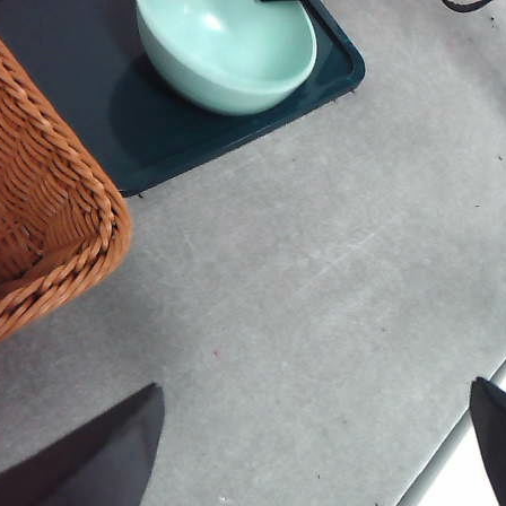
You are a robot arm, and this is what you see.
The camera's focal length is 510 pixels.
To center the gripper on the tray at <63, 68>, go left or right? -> Left.
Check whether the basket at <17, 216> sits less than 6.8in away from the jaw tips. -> No.
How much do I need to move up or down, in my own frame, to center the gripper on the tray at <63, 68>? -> 3.1in up.
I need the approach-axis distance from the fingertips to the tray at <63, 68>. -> Approximately 9.8in.
